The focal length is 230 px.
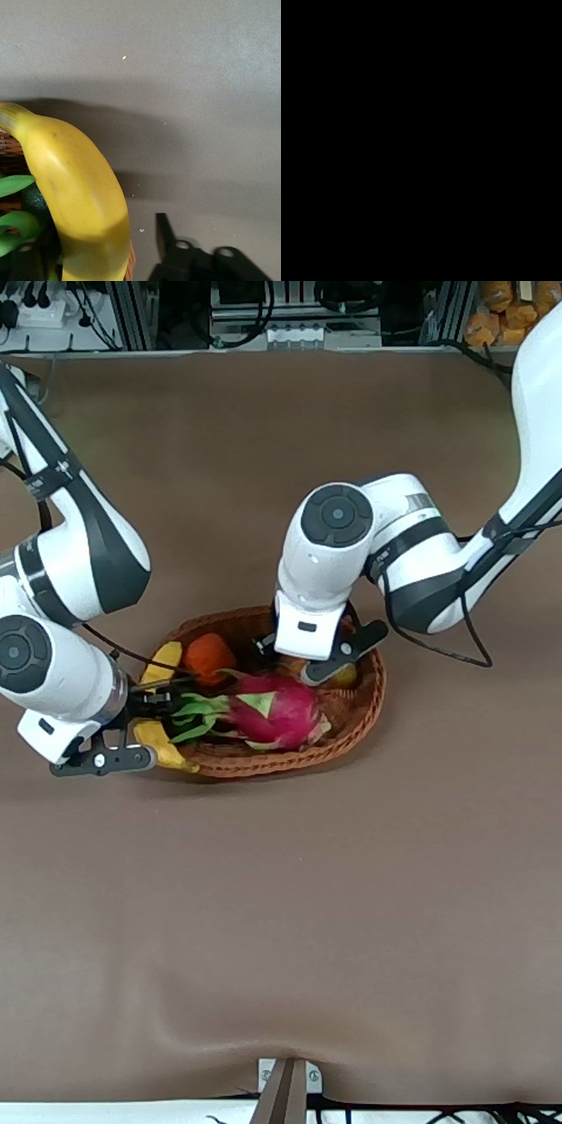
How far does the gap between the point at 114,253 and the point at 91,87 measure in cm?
13.8

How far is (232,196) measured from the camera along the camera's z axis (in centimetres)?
21.9

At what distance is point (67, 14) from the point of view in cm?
18.6

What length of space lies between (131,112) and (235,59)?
0.312ft

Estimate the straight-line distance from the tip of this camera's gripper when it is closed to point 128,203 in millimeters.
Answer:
68

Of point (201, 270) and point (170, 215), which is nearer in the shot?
point (201, 270)

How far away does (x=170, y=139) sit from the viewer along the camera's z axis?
208mm

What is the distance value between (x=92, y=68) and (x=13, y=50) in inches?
2.97

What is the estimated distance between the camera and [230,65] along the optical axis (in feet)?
0.62

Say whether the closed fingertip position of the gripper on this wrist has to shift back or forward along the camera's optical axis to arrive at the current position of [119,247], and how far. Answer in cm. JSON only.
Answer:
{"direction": "back", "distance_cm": 4.0}

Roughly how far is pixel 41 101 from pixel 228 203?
7.91 inches

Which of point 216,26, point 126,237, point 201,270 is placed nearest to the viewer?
point 201,270

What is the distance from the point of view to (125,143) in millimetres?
212

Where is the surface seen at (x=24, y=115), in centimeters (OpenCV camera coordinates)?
(-6.7, -1.4, 12.5)

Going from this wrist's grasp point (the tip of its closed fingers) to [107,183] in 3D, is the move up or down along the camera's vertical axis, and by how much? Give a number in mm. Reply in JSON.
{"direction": "up", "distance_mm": 37}

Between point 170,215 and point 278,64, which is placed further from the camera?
point 170,215

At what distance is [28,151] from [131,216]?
14.6cm

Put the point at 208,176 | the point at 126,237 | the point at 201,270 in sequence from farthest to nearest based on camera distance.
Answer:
the point at 208,176 → the point at 126,237 → the point at 201,270

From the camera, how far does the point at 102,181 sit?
0.12 m

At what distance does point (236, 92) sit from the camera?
0.634ft

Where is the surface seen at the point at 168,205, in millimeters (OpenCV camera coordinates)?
(28, 64, 226)

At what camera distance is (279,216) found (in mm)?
220

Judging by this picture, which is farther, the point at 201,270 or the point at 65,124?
the point at 65,124

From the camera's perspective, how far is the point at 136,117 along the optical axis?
8.08 inches

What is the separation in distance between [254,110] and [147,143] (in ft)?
0.31

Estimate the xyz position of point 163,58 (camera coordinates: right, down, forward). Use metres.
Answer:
(0.019, -0.068, 0.190)

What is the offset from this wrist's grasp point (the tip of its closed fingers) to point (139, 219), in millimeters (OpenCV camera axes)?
(21, 21, 71)
